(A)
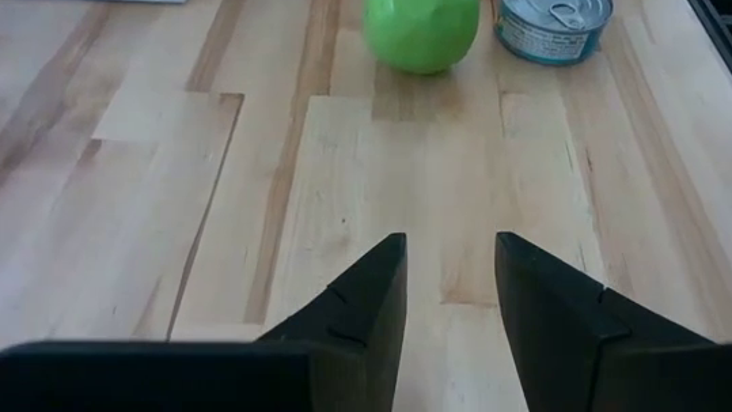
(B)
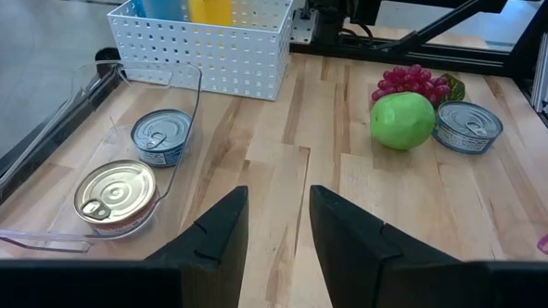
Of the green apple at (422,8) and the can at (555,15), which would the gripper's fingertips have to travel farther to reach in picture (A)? can
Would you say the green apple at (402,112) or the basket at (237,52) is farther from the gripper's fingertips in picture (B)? basket
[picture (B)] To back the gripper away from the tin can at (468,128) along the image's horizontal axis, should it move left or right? left
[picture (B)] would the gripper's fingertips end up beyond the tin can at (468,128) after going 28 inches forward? Yes.
